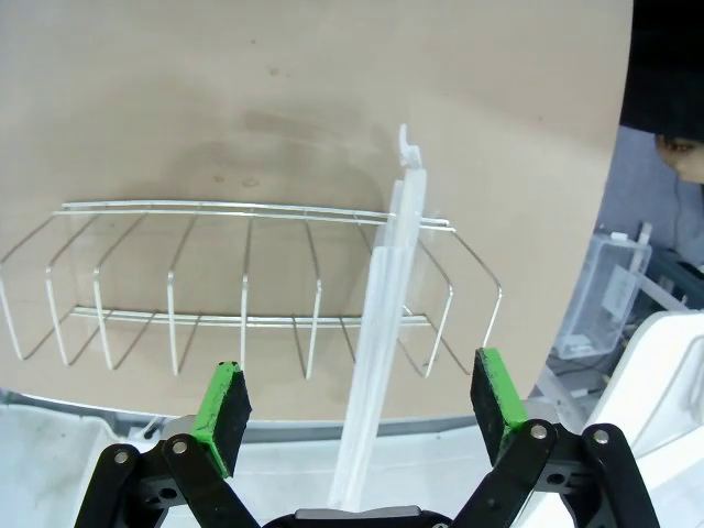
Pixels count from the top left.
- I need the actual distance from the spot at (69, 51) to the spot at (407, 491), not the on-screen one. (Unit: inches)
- Roughly 58.7 inches in a straight line.
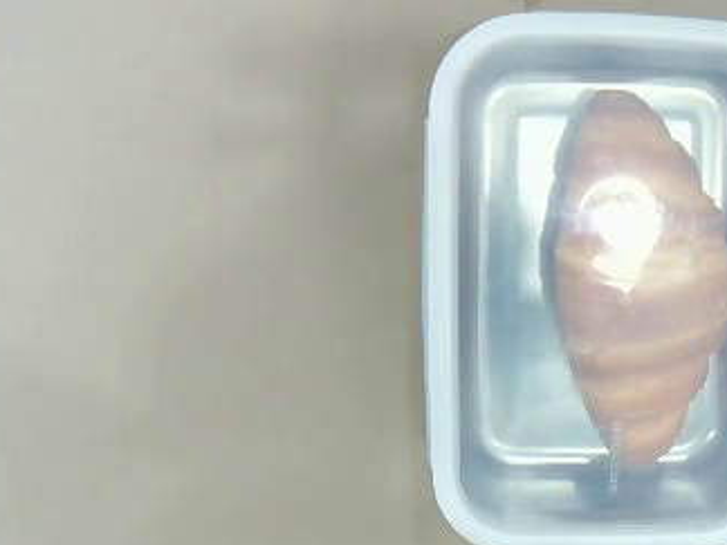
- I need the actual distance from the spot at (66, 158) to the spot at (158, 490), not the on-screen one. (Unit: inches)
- Roughly 6.2 inches in a straight line.
